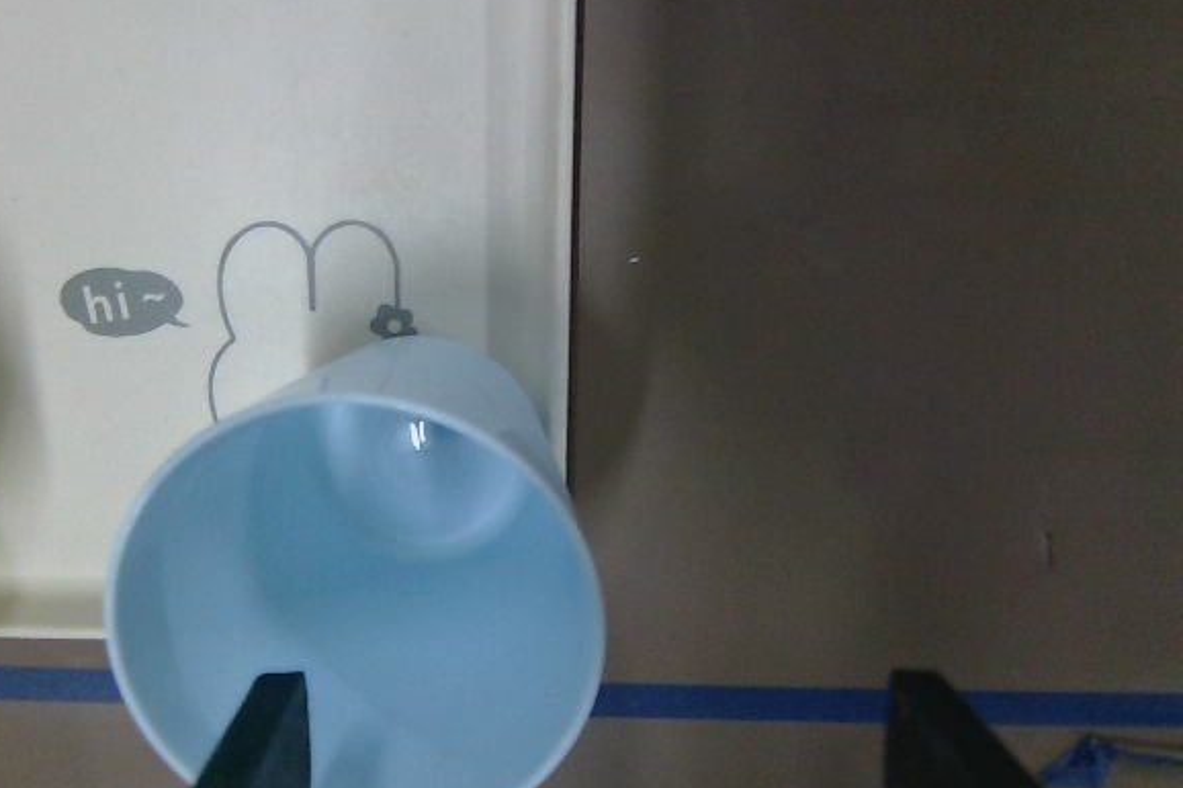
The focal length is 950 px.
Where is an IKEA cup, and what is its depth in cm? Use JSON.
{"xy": [367, 531], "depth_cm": 22.7}
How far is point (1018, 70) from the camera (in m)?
0.204
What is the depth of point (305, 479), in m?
0.215
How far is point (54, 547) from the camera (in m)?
0.234
